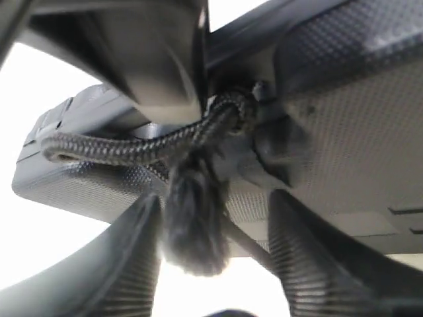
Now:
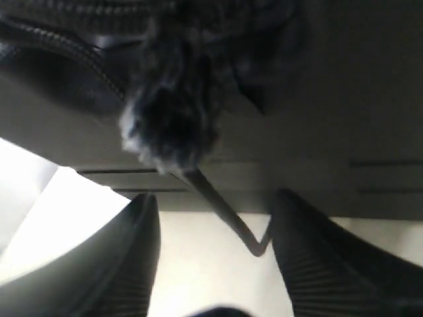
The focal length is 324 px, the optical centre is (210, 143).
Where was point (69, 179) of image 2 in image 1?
hidden
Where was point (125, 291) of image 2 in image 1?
on the gripper
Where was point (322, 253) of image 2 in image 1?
on the gripper
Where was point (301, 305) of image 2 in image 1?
on the gripper
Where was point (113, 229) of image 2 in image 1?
on the gripper
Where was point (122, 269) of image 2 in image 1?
on the gripper
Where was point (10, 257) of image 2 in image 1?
hidden
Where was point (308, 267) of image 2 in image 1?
on the gripper
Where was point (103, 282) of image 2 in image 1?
on the gripper
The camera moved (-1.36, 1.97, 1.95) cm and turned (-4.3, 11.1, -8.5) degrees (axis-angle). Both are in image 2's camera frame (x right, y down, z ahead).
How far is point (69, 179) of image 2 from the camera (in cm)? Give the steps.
In image 1: hidden, so can't triangulate
Estimated depth ≈ 40.7 cm
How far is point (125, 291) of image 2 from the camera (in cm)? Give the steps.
In image 1: it moves with the camera, so can't triangulate
Estimated depth ≈ 8.7 cm
